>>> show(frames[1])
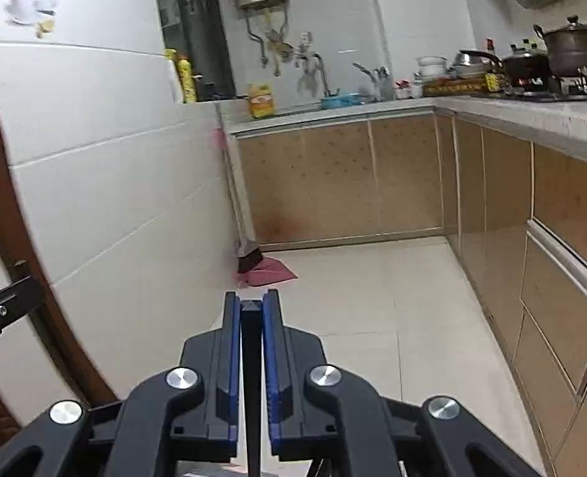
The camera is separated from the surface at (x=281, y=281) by 2.0 m.
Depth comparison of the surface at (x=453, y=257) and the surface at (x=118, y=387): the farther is the surface at (x=453, y=257).
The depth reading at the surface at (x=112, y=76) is 1.0 m.
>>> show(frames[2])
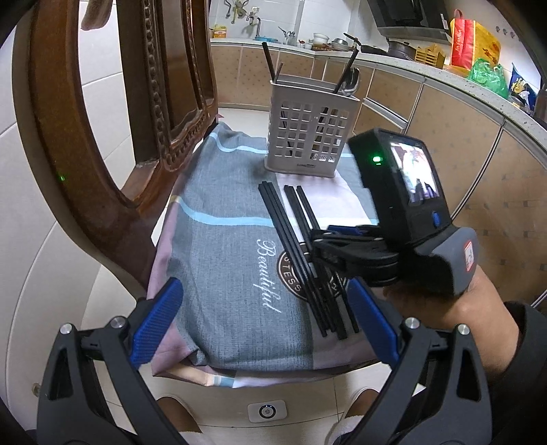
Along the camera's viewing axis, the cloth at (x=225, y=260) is 0.2 m out.
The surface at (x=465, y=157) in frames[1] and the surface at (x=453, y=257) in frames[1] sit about 0.6 m from each other.
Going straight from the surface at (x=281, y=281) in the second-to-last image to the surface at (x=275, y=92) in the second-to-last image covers 1.3 m.
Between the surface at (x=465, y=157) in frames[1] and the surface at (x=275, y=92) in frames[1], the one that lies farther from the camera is the surface at (x=275, y=92) in frames[1].
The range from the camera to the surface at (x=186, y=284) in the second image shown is 0.2 m.
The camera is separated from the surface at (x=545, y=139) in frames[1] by 0.7 m.
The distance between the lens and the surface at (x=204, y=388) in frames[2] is 0.4 m.
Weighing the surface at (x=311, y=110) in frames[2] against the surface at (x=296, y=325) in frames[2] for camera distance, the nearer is the surface at (x=296, y=325) in frames[2].
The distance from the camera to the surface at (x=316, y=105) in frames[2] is 0.3 m.
